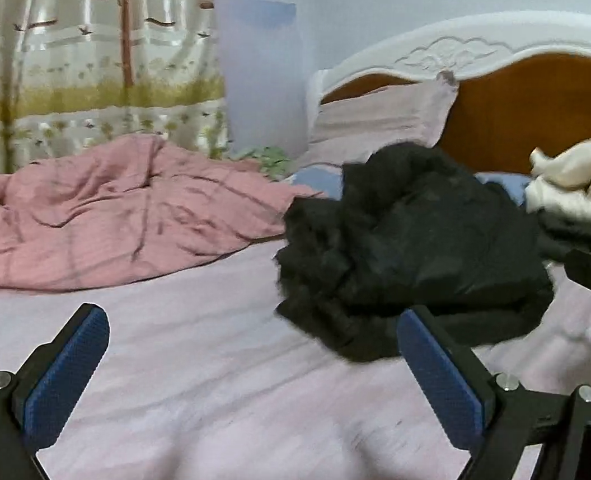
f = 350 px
point [340, 382] further from lens than point [277, 114]
(Y/N) -> N
Checking: how far is point [363, 465] from my camera right now? Round it. -> 0.19 m
What depth does the camera see point [437, 353] at? Round it. -> 0.09 m
How far away does point [146, 13] sit from the point where this was shot? Round it. -> 0.96 m
Between point [309, 436] and point [407, 261], what's closest to the camera? -> Point [309, 436]
How far is point [146, 13] to point [407, 261]? Round it. -> 1.25 m
Estimate the true distance between point [340, 382] and point [363, 465]. Round it. -> 0.09 m
